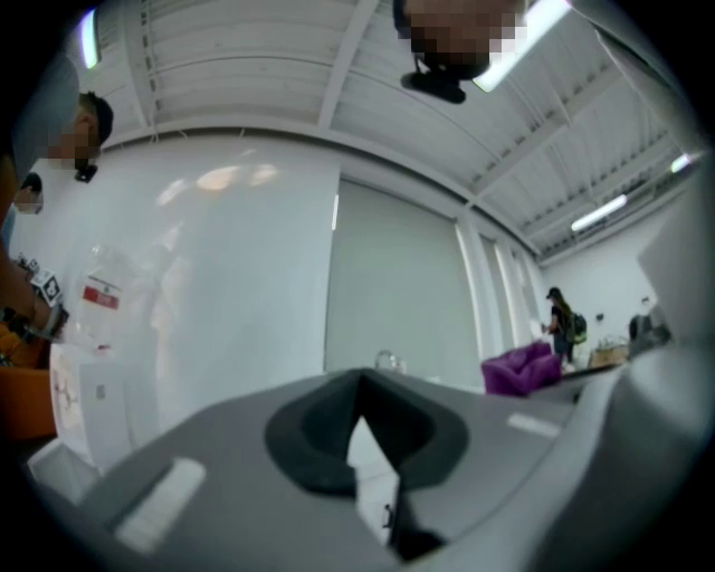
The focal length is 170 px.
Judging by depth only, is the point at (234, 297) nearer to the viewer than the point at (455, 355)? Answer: yes
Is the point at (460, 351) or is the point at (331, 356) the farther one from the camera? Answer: In terms of distance to the camera, between the point at (460, 351) and the point at (331, 356) the larger belongs to the point at (460, 351).
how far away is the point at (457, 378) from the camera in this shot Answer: The point at (457, 378) appears at a camera distance of 1.194 m.
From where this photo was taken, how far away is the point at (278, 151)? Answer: The range from the camera to the point at (278, 151) is 1.085 m.
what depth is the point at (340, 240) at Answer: The distance from the camera to the point at (340, 240) is 1.197 m.
